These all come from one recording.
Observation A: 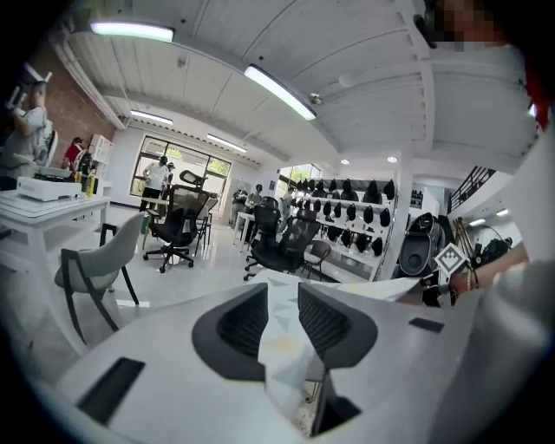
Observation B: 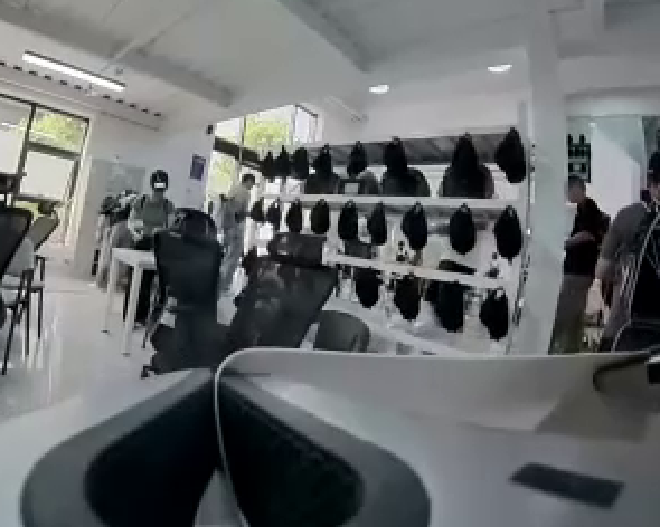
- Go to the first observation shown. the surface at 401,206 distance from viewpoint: 1.73m
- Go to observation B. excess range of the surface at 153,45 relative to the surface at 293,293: 0.94m
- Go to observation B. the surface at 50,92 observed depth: 2.99m
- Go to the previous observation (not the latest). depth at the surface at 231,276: 1.60m
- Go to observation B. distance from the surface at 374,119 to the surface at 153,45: 5.63m
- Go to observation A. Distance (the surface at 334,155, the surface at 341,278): 2.77m
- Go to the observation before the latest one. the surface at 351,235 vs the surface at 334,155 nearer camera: the surface at 351,235
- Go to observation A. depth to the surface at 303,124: 2.32m
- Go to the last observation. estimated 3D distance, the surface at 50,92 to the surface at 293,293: 4.31m
